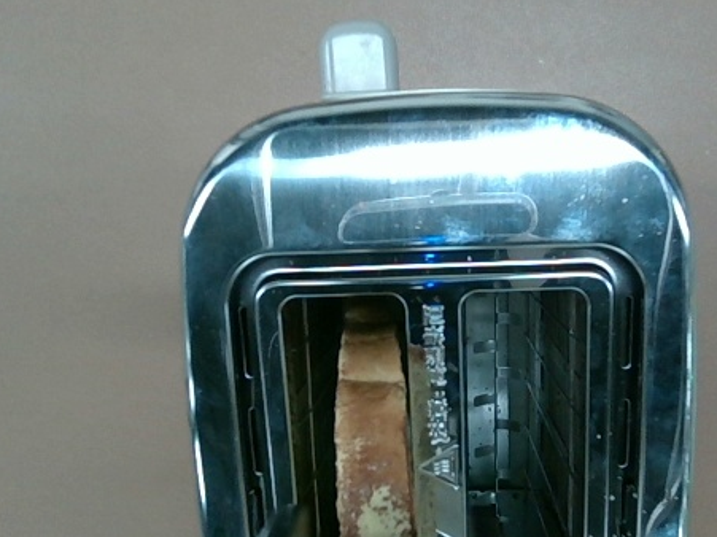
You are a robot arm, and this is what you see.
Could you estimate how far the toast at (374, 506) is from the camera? The range from the camera to the toast at (374, 506) is 137 millimeters.
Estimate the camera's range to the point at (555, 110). The camera is separated from the point at (555, 110) by 162 millimeters.
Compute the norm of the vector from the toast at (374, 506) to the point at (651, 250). As the crow flies, the toast at (374, 506) to the point at (651, 250) is 100 millimeters.
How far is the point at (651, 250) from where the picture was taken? From the viewpoint of this photo, the point at (651, 250) is 163 millimeters away.
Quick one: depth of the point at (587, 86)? The point at (587, 86) sits 330 millimeters from the camera.
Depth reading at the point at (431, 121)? The picture puts the point at (431, 121) at a depth of 167 millimeters.
